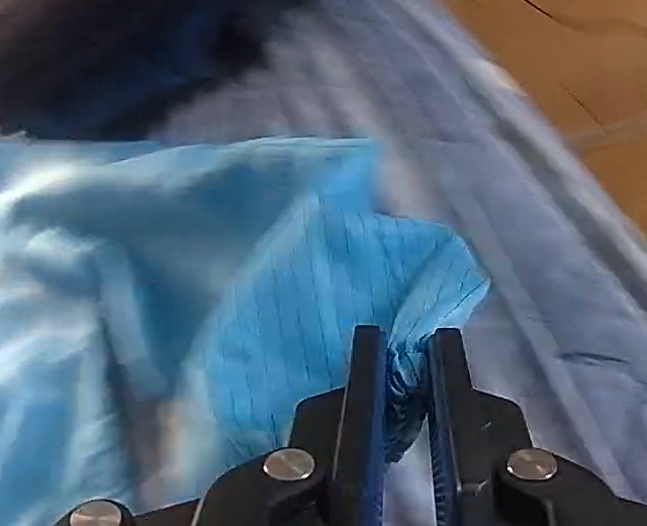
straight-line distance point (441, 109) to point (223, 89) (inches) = 6
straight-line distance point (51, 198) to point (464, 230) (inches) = 9
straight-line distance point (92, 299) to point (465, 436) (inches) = 11
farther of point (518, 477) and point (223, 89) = point (223, 89)
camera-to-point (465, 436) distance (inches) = 4
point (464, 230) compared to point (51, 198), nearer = point (464, 230)
